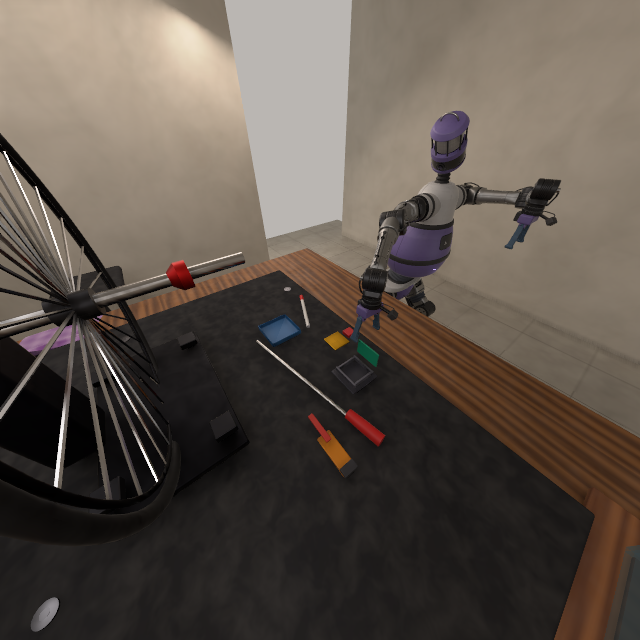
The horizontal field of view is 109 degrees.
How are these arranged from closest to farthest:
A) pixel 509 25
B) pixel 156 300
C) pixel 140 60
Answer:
pixel 156 300, pixel 140 60, pixel 509 25

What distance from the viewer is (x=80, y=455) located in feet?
1.933

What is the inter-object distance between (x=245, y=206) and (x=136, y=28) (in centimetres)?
119.4

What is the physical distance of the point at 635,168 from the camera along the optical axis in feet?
4.709

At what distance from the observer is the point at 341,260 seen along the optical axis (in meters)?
3.167

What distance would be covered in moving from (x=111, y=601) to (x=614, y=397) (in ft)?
8.751

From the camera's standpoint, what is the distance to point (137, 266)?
6.771 ft

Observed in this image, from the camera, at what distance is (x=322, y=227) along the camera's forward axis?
4166mm

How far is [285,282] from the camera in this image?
1325mm

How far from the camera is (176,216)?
2046mm

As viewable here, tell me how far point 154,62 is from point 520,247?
3.147 metres

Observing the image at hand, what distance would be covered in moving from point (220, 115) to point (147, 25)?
542 mm

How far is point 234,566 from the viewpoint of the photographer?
0.479 metres

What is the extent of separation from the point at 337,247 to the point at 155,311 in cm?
278.9

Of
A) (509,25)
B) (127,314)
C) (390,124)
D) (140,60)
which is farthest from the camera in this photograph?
(390,124)

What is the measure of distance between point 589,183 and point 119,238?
3.574m

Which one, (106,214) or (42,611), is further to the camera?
(106,214)

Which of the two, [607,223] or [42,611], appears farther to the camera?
[607,223]

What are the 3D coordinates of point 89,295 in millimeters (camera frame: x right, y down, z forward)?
(-463, -49, 458)

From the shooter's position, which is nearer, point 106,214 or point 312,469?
point 312,469

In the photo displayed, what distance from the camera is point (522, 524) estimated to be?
0.521m

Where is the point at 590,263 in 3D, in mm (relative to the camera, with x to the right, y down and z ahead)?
(2073, -433, 1749)

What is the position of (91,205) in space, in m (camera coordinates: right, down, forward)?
(-1.702, -0.853, 1.700)
